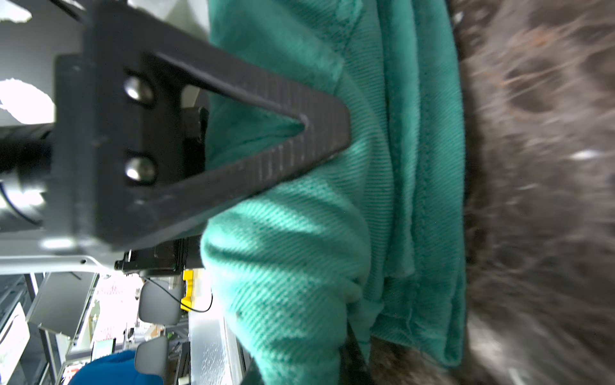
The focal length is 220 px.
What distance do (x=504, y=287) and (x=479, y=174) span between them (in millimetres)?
38

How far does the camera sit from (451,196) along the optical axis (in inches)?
3.26

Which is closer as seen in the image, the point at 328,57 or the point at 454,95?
the point at 328,57

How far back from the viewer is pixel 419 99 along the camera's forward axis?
0.278 feet

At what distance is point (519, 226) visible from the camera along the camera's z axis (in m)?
0.07

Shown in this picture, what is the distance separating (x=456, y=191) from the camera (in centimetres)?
8.2

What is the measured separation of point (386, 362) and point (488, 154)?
10.5 cm

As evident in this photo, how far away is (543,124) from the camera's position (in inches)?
2.76

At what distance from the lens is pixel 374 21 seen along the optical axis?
7.4 cm

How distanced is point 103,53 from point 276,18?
1.70 inches

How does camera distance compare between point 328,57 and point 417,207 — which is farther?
point 417,207

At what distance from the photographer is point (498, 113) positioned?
0.08m

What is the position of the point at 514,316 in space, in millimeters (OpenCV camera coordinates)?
(71, 38, 73)

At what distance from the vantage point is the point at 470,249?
0.08m

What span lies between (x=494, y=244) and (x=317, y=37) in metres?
0.09

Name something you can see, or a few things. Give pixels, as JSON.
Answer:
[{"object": "pants", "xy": [300, 250]}]

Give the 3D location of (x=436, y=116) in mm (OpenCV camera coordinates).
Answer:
(52, -29, 84)
